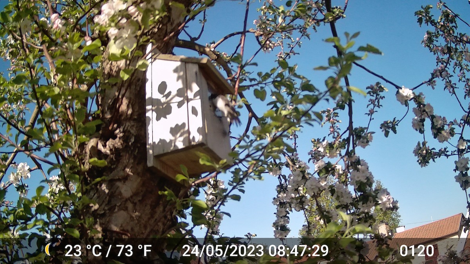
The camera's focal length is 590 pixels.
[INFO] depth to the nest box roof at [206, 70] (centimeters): 133.6
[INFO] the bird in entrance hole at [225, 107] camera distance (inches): 53.0
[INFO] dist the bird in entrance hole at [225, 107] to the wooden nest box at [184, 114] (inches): 4.4
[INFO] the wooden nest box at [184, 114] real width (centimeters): 17.4
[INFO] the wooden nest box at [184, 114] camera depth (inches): 50.3
